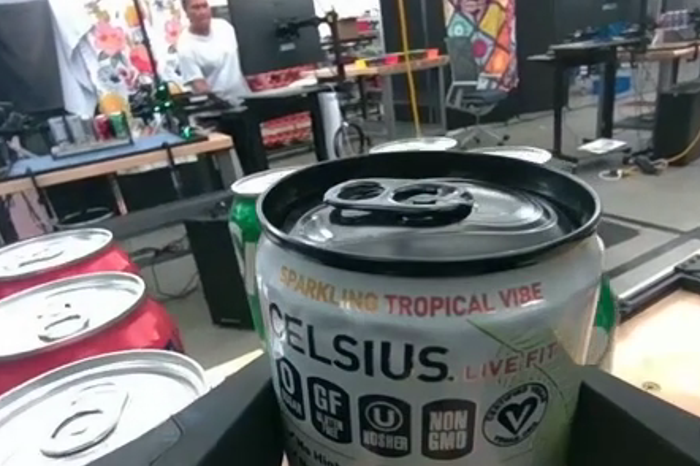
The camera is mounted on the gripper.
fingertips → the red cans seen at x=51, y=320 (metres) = 0.111
